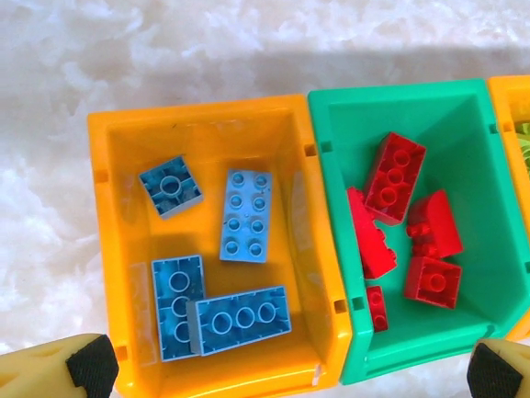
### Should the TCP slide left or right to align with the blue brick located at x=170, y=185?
left

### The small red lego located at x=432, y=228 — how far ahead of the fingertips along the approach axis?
164 mm

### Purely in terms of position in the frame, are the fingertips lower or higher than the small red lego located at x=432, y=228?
lower

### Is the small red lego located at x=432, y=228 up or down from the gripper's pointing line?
down

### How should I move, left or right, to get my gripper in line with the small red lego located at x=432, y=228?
right

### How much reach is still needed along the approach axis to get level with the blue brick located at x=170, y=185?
164 mm

